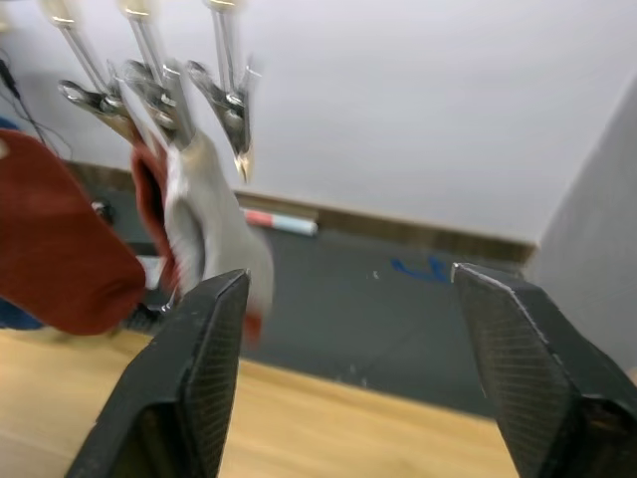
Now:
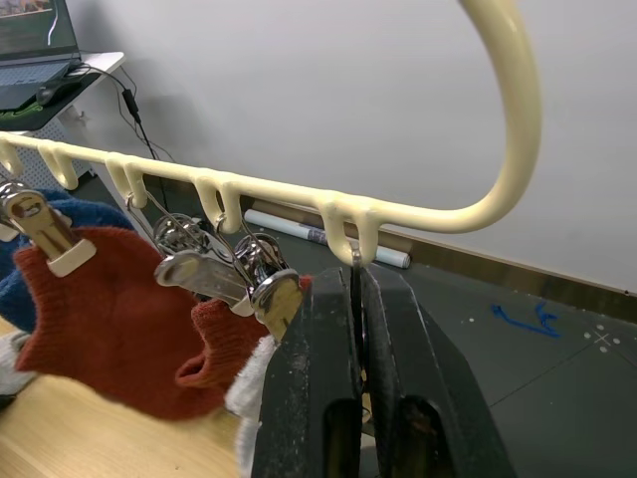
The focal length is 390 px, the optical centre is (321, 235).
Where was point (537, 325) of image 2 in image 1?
[431, 273]
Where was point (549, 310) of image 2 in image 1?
[440, 260]
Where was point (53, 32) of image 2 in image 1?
out of view
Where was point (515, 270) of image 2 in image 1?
[410, 227]
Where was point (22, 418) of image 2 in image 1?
out of view
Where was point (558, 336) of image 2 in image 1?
[448, 280]
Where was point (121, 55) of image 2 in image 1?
out of view
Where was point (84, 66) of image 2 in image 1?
out of view
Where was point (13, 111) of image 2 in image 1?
out of view
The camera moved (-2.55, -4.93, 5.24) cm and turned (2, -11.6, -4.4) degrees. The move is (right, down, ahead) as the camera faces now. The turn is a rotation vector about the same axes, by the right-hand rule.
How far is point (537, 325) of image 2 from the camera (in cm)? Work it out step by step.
Match in image 1: (431, 273)
Lens distortion: small
With the camera's turn undone = (431, 273) rotated by (-2, 11.6, 4.4) degrees = (519, 303)
Disparity in y = 303 - 325 = -22 px
Pixels from centre = 303 - 235 = 68 px
Depth = (focal length * move down - pixels from centre * move ahead) / disparity = (390 * (-4.93) - 68 * 5.24) / (-22) = (-1922.7 - 356.32) / (-22) = -2279.02 / (-22) = 103.6 cm
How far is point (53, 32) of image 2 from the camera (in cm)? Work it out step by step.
Match in image 1: out of view, so can't triangulate
Estimated depth: about 98.4 cm
